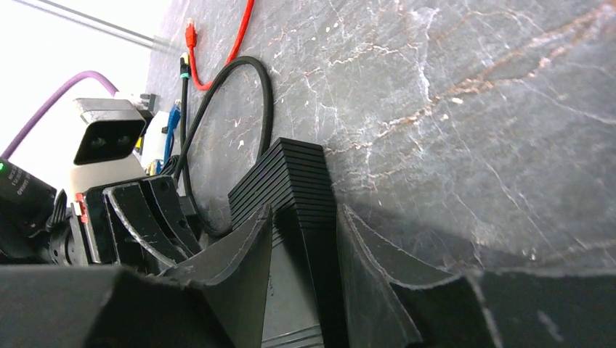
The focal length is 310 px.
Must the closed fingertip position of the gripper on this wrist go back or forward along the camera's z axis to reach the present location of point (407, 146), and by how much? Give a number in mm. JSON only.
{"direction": "back", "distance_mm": 20}

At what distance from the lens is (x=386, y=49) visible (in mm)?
148

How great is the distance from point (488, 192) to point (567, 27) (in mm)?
53

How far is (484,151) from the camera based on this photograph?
105 millimetres

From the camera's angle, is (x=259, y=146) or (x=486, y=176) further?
(x=259, y=146)

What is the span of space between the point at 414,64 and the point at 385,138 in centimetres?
3.3

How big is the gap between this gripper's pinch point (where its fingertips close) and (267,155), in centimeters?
3.8

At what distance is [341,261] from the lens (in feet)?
0.406

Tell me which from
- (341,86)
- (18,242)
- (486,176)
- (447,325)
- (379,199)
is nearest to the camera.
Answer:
(447,325)

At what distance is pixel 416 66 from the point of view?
0.132 m

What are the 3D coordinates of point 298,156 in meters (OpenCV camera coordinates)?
(-0.004, -0.009, 0.161)

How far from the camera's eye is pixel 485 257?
100mm

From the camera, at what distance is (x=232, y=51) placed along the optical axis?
300 millimetres

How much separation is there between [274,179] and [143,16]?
783 millimetres

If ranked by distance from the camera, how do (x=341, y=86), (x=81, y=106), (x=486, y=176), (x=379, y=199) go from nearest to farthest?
(x=486, y=176)
(x=379, y=199)
(x=341, y=86)
(x=81, y=106)

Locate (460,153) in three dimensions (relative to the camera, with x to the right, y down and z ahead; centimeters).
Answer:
(5.5, -0.8, 11.2)

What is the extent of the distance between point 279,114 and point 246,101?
0.196 ft

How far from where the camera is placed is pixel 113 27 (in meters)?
0.763

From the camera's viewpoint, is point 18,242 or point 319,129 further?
point 18,242

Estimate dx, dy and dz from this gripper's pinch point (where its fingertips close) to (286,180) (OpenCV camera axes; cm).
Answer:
(-0.8, -1.5, 0.1)

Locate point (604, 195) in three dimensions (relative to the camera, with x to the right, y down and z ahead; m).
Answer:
(0.077, 0.005, 0.080)

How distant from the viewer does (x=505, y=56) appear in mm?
104

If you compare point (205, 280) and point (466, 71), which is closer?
point (205, 280)

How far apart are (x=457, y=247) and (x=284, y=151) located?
88 millimetres

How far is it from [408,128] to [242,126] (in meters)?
0.167

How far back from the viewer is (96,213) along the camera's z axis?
206 millimetres

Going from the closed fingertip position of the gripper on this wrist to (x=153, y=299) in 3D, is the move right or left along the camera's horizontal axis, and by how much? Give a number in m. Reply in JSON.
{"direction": "left", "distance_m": 0.018}
